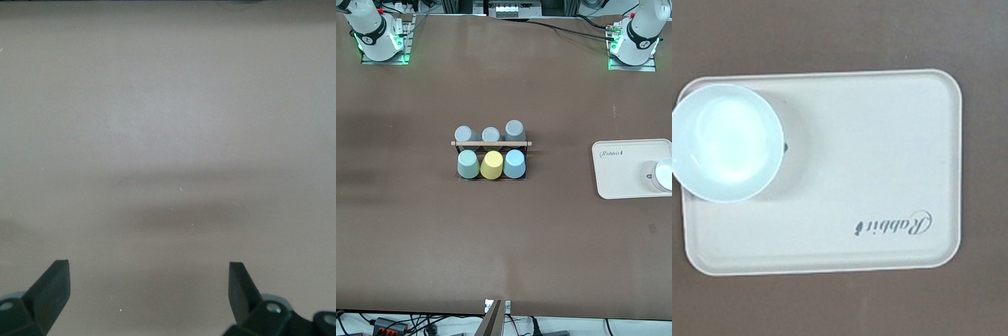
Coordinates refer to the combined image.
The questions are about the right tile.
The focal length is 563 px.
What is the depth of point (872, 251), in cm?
63.0
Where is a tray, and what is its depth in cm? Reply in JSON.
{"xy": [890, 168], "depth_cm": 61.8}
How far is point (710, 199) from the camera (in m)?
0.579
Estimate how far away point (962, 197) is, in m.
0.624
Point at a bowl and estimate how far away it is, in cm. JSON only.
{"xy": [723, 142], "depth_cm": 59.3}
